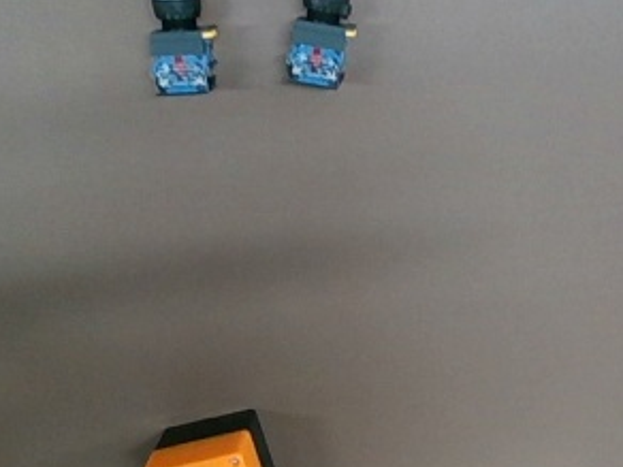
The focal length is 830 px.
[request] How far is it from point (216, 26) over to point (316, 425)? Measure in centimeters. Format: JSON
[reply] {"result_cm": 29.5}
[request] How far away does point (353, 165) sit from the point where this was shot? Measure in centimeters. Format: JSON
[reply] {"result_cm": 56.8}
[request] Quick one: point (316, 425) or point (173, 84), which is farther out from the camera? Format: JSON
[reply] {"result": "point (316, 425)"}
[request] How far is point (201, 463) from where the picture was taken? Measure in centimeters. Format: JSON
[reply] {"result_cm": 57.5}
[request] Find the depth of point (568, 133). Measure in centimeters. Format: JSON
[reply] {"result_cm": 54.6}
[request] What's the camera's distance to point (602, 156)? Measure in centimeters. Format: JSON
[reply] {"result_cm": 54.8}
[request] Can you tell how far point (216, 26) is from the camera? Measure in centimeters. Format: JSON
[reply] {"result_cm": 55.2}
